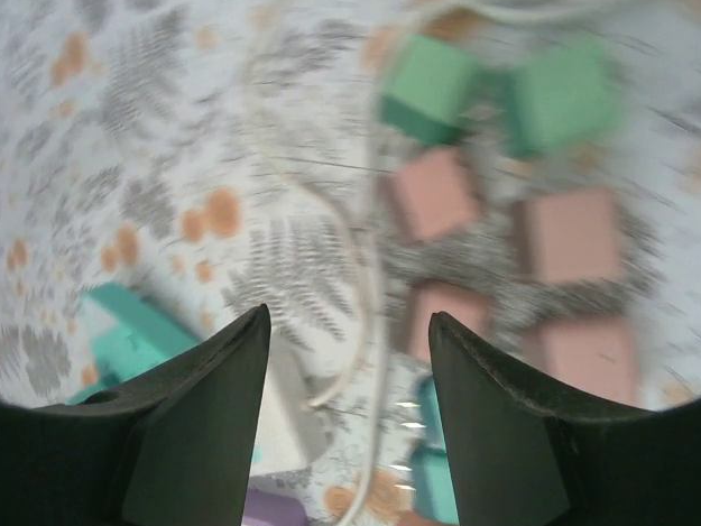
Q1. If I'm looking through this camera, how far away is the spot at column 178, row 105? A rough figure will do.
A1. 14 inches

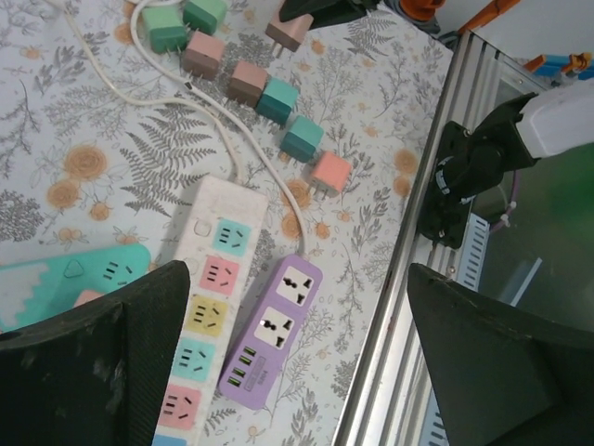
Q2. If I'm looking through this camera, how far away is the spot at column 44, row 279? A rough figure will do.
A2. 12 inches

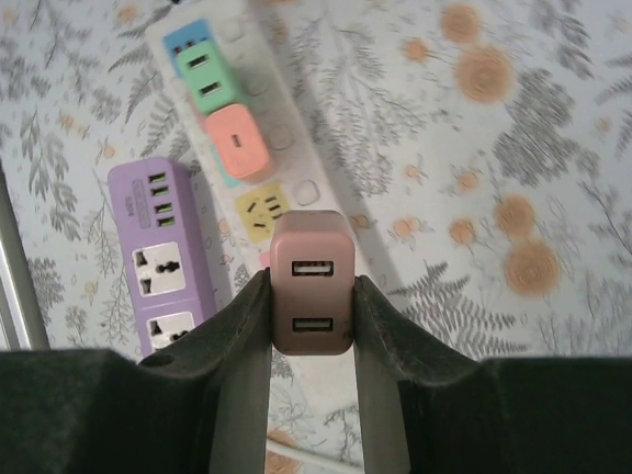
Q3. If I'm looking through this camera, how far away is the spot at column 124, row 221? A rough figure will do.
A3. 12 inches

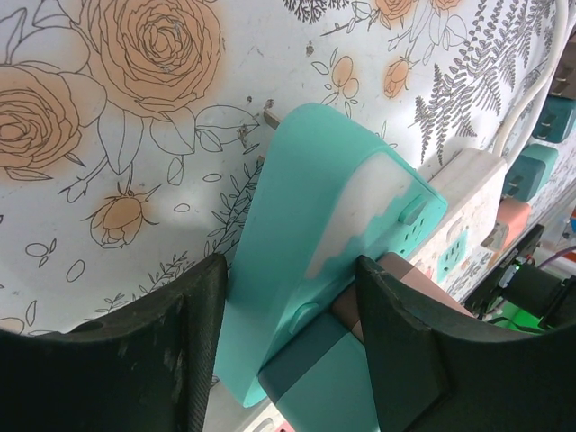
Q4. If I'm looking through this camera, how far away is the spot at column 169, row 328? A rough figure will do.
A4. 3 inches

